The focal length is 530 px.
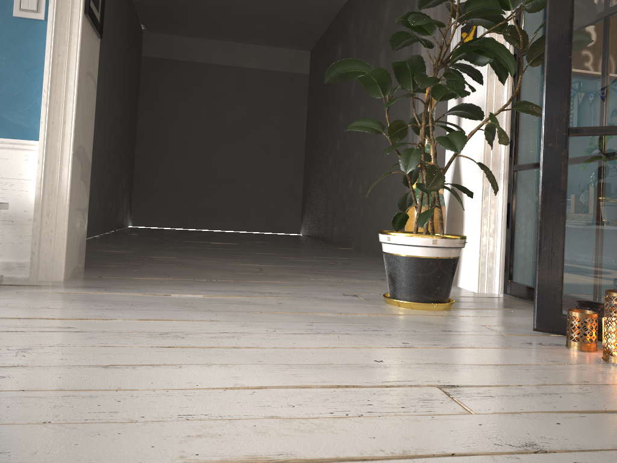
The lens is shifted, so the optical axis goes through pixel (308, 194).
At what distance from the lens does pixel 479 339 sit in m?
1.60

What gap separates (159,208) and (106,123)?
2791 millimetres

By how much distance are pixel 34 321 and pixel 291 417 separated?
98 centimetres

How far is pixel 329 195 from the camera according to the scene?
22.5 ft

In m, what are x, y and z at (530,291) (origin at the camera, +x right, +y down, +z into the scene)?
(1.04, 0.45, 2.49)

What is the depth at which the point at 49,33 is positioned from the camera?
7.47 ft

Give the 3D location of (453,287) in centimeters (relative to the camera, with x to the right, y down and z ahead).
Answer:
(77, 49, 282)

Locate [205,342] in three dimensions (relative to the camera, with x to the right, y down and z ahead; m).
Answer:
(-0.27, 0.38, 1.40)

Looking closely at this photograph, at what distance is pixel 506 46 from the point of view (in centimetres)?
274

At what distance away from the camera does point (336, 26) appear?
704 cm

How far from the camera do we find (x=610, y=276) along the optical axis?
163 cm

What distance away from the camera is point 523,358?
1411 mm

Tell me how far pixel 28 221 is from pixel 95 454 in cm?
182

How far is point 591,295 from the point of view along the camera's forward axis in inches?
65.1

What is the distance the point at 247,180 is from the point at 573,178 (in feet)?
23.1

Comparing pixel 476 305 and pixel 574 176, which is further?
pixel 476 305

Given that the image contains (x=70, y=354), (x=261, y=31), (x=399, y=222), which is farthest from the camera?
(x=261, y=31)

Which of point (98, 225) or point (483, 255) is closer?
point (483, 255)

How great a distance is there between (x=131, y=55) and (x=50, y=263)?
17.8 feet

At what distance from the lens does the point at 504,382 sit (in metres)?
1.19

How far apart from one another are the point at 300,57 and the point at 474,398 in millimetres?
8097

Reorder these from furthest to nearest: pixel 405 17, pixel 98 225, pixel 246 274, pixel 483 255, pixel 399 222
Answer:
1. pixel 98 225
2. pixel 246 274
3. pixel 483 255
4. pixel 399 222
5. pixel 405 17

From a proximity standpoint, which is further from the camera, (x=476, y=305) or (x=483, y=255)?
(x=483, y=255)
